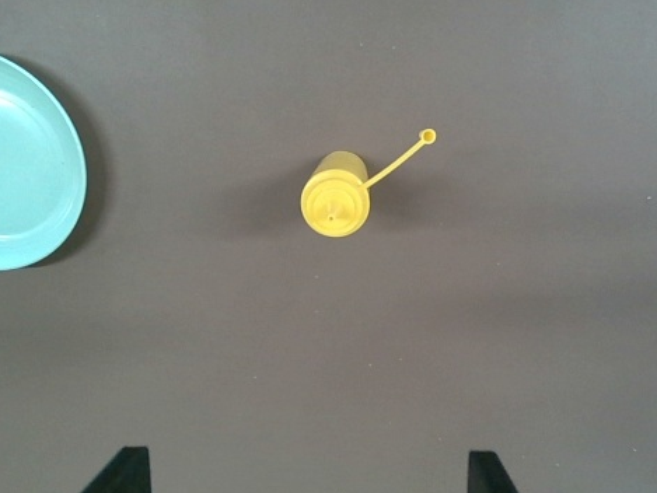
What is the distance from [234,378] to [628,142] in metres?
0.45

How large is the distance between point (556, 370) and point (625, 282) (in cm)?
11.3

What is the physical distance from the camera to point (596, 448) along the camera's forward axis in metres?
0.57

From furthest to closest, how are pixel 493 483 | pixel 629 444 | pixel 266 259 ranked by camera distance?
1. pixel 629 444
2. pixel 266 259
3. pixel 493 483

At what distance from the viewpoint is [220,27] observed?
0.48 meters

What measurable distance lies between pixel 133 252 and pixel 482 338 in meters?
0.36

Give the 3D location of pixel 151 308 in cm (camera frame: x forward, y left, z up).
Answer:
(55.2, 17.8, -6.3)

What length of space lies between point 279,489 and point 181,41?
0.48 meters

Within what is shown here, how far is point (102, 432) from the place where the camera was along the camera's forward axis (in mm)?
593

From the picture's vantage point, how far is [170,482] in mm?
608

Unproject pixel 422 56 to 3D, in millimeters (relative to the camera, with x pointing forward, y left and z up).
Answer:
(477, -82, 166)

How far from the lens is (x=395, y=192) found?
50.9cm

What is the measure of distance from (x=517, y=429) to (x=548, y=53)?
14.97 inches

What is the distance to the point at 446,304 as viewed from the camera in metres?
0.54

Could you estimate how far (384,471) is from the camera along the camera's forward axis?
1.943 ft

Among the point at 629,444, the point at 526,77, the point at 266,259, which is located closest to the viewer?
the point at 526,77

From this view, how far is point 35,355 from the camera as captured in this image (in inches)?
22.50

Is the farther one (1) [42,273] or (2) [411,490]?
(2) [411,490]

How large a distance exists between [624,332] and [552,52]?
28.5 centimetres

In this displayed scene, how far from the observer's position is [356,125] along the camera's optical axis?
49.4 centimetres

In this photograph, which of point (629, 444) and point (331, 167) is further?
point (629, 444)

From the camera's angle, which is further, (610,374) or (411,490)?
(411,490)

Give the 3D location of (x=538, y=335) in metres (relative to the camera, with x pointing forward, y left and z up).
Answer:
(0.540, -0.214, -0.091)
